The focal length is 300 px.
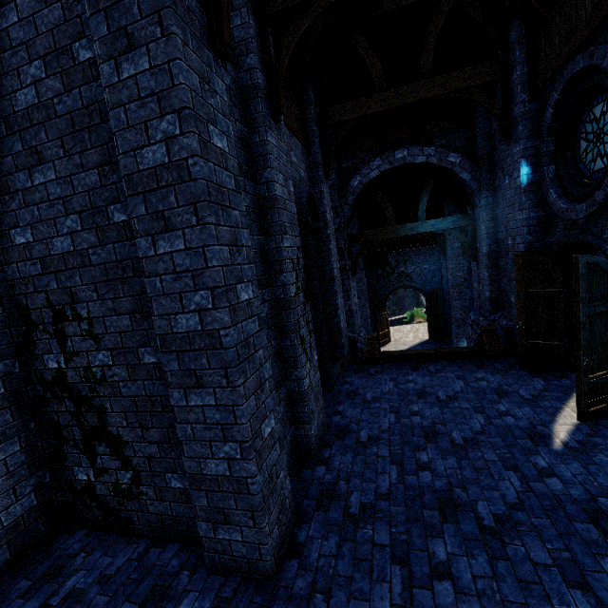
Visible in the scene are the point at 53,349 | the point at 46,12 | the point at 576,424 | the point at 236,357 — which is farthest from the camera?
the point at 576,424

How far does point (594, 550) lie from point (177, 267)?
4.81 metres

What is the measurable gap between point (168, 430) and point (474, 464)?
4.12 metres

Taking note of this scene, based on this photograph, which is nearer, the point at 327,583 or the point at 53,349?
the point at 327,583

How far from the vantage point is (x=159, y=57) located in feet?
8.13

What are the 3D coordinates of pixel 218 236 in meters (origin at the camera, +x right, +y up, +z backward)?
(-0.77, 0.61, -2.73)

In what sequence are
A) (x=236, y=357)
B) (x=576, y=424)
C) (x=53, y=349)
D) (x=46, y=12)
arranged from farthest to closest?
(x=576, y=424) > (x=53, y=349) > (x=46, y=12) > (x=236, y=357)

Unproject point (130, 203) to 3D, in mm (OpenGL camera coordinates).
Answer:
(-1588, 918, -2785)

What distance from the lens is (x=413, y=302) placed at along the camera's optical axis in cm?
4403

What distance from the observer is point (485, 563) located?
2.97 m

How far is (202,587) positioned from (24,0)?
6222mm

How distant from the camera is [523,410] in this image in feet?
17.7

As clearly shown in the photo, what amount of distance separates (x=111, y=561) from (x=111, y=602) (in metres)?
0.55

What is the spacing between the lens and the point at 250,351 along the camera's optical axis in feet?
10.2

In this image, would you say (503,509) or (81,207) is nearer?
(81,207)

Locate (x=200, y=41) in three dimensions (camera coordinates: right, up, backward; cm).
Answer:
(-94, 240, -278)

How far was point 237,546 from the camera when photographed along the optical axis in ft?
10.3

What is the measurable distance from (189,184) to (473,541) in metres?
4.52

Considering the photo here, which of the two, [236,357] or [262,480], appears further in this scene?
[262,480]

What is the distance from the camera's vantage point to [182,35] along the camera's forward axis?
2518 millimetres

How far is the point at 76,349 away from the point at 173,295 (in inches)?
72.8

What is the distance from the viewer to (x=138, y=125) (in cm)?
263

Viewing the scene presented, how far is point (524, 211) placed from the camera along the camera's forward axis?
682cm
